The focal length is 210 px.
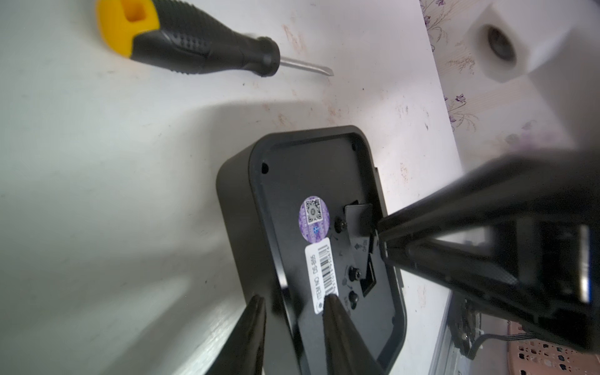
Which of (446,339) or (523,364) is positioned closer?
(446,339)

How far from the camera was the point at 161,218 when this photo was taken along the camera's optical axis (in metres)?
0.095

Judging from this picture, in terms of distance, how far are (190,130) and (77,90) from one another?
0.041m

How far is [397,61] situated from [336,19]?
0.495 ft

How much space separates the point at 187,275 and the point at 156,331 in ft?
0.075

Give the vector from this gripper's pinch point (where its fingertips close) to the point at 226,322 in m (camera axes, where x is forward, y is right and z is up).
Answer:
(0.015, -0.037, -0.017)

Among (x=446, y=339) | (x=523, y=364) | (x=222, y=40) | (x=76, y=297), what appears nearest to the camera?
(x=76, y=297)

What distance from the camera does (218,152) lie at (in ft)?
0.381

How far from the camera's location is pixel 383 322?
134 mm

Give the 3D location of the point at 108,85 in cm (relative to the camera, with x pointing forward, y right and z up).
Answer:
(8.8, -7.9, 3.9)

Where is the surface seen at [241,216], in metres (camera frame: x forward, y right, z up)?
(0.095, -0.025, -0.014)

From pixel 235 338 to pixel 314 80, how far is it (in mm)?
175

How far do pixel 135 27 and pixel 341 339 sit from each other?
0.410 feet

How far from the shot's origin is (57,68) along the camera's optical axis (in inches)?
3.12

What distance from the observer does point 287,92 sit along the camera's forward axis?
0.157 meters

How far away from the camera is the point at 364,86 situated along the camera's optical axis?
0.238 meters

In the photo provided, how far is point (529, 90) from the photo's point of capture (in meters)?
0.457

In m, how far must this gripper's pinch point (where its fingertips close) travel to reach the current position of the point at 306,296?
0.005

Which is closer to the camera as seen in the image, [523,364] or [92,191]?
[92,191]

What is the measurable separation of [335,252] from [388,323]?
2.67 inches

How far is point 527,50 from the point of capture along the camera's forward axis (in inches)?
3.14

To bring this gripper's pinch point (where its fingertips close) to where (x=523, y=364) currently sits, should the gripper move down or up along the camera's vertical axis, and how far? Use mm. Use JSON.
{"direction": "down", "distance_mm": 381}

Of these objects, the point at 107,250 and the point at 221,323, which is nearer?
the point at 107,250

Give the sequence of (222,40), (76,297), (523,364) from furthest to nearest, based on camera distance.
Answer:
(523,364) > (222,40) > (76,297)

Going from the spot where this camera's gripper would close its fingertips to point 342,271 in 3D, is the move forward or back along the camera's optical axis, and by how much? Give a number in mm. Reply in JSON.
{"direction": "forward", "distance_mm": 20}

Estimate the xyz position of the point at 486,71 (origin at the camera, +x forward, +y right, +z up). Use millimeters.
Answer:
(102, 93, 52)

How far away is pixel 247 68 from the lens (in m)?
0.121
